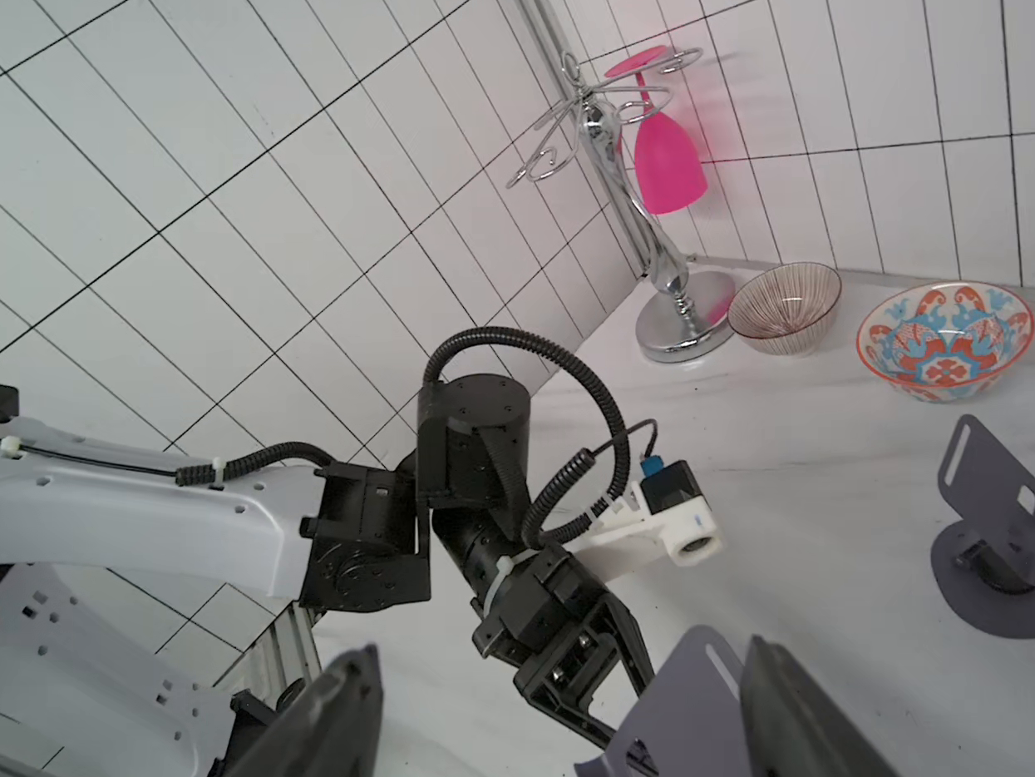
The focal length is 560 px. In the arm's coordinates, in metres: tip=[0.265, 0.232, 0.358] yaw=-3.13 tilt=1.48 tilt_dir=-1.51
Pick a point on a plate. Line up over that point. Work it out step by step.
Plate: at (687, 726)
Spot straight below the gripper: below the picture
Offset right in the picture ≈ -0.007 m
Offset up in the picture ≈ 0.041 m
Picture right, in the arm's axes = (cos(yaw), sin(yaw)) = (cos(-3.13), sin(-3.13)) = (-1.000, -0.012)
Picture up, in the arm's axes = (-sin(yaw), cos(yaw)) = (0.012, -1.000)
Move = offset right × picture right + offset up × picture up = -0.007 × (-1.000, -0.012) + 0.041 × (0.012, -1.000) = (0.007, -0.041) m
Target = tip + move = (0.265, 0.232) + (0.007, -0.041) = (0.272, 0.191) m
Length of the move = √(0.007² + (-0.041)²) = 0.042 m
Lined up before the move (within 0.02 m)? 0.042 ≥ 0.02, so no
